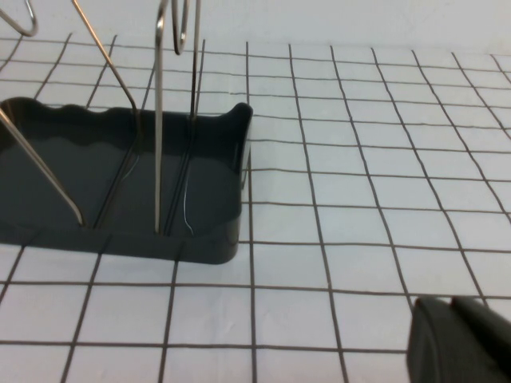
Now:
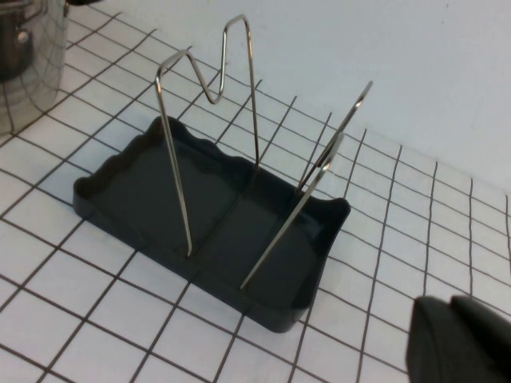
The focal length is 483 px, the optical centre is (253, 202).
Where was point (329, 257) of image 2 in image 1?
[252, 170]
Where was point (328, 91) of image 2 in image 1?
[191, 19]
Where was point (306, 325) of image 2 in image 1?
[252, 243]
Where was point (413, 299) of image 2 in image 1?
[356, 175]
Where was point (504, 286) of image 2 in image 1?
[443, 128]
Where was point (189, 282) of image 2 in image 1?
[100, 253]
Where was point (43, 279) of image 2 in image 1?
out of view
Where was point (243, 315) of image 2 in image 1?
[177, 261]
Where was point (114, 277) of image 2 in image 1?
[5, 283]
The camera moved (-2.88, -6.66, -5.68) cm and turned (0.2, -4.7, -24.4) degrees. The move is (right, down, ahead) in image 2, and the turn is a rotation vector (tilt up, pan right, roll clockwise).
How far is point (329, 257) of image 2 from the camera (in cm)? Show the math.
Match in image 1: (252, 170)
Lens distortion: small
Without the rotation = (252, 170) rotated by (-0.2, 4.7, 24.4) degrees = (304, 182)
Shift in y = 182 − 257 = -75 px
Pixels from centre = 182 − 202 = -20 px
Depth = (focal length × move down − pixels from centre × move ahead) / shift = (483 × (-6.66) − (-20) × (-5.68)) / (-75) = (-3216.78 − 113.6) / (-75) = -3330.38 / (-75) = 44.4 cm
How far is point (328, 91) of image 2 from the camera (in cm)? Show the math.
Match in image 1: (191, 19)
Lens distortion: small
Without the rotation = (191, 19) rotated by (-0.2, 4.7, 24.4) degrees = (310, 20)
Shift in y = 20 − 91 = -71 px
Pixels from centre = 20 − 202 = -182 px
Depth = (focal length × move down − pixels from centre × move ahead) / shift = (483 × (-6.66) − (-182) × (-5.68)) / (-71) = (-3216.78 − 1033.76) / (-71) = -4250.54 / (-71) = 59.9 cm
